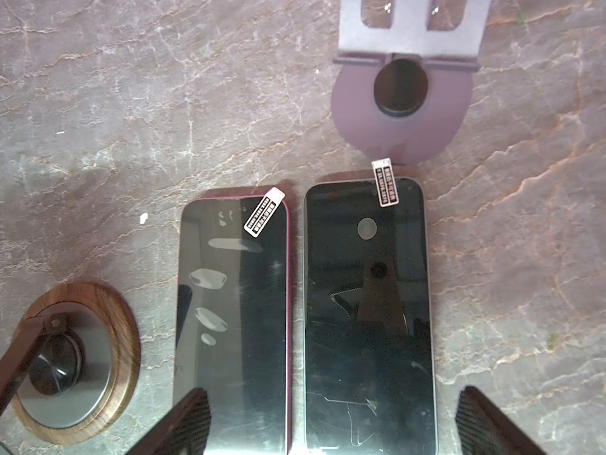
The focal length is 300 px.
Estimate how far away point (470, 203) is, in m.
0.172
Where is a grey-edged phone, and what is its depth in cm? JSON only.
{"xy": [369, 328], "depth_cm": 16.4}
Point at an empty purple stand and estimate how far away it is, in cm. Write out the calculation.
Location: (403, 101)
Edge pixels: (342, 65), (471, 75)
Size in the image = √((471 − 342)² + (75 − 65)²) = 129 px
True size ≈ 8.0 cm
Distance from the camera = focal length × true size / size in the image = 300 × 8.0 / 129 = 18.6 cm
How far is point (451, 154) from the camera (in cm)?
17.7
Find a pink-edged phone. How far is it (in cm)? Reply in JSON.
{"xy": [231, 328], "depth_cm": 17.4}
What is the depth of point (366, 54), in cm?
12.9
